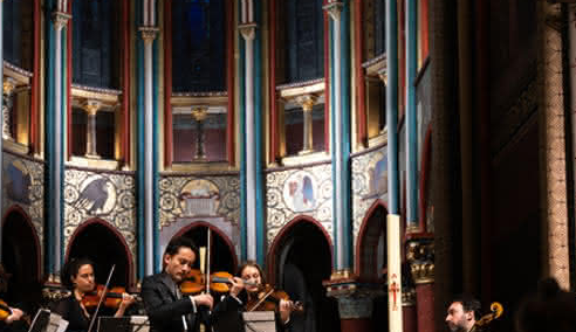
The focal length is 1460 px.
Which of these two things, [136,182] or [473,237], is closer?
[473,237]

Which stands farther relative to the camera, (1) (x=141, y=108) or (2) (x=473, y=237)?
(1) (x=141, y=108)

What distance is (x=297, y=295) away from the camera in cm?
2809

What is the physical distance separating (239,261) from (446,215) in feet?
37.7

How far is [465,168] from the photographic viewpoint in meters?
15.8

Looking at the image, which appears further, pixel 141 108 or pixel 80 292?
pixel 141 108

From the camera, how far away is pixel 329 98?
26544 mm

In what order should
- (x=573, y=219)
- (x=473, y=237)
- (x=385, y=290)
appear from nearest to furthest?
(x=573, y=219) → (x=473, y=237) → (x=385, y=290)

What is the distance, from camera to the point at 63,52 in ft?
88.9

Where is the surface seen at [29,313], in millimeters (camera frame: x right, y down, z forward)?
(-4634, 2659, 26090)

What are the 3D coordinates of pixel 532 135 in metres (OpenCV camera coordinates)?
(2.31, -0.29, 13.78)

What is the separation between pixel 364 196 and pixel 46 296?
5.92 m

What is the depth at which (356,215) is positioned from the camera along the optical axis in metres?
26.1

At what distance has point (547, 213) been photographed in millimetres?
10923

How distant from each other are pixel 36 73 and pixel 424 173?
9.11 metres

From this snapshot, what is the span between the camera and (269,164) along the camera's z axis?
90.0 feet

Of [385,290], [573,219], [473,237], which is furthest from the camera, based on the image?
[385,290]

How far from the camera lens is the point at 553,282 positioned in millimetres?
4662

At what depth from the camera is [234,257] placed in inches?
1075

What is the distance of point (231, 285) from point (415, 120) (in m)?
8.67

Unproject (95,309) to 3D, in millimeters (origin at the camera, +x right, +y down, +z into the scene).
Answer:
(-1770, 1318, 13362)

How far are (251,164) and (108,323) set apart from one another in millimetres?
15572

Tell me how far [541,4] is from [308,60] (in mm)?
16450
